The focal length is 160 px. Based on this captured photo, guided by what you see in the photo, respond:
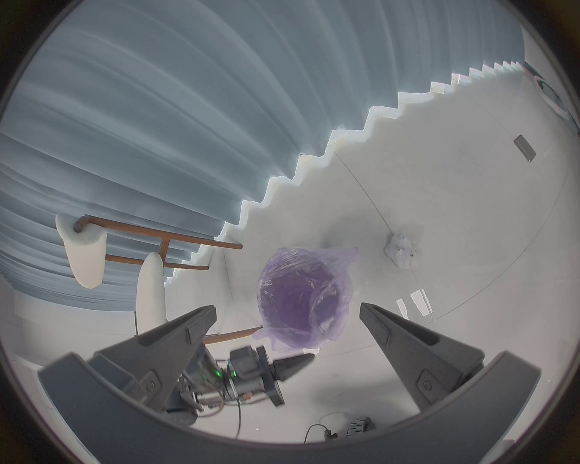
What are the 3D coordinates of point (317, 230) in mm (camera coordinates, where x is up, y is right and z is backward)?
(5, 114, -615)

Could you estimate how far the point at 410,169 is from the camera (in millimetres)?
464

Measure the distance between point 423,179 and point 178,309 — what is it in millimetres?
1815

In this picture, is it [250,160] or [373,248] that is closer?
[373,248]

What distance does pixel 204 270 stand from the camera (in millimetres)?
971

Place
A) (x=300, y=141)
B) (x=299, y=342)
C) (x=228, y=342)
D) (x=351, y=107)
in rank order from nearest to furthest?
(x=299, y=342), (x=351, y=107), (x=300, y=141), (x=228, y=342)

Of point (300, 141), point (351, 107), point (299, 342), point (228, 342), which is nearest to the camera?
point (299, 342)

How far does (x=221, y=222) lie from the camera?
34.57 inches

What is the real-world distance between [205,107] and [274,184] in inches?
19.63

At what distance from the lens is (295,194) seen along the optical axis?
715 mm

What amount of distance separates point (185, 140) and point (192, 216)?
1.366 feet

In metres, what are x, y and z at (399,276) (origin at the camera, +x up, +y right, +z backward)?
(-0.143, 0.352, -0.422)

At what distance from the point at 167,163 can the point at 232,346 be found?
3.095 feet

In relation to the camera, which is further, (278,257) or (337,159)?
(337,159)

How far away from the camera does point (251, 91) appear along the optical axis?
1.278 ft

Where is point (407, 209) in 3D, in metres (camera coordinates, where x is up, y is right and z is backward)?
(0.075, 0.401, -0.451)

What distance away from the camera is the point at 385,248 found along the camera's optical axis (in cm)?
45.7

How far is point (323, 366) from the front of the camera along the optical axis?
465mm

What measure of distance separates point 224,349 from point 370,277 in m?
0.871

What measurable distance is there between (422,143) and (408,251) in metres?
0.451

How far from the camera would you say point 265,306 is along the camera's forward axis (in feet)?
1.262

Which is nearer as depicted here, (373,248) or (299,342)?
(299,342)

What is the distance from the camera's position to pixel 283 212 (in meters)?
0.726
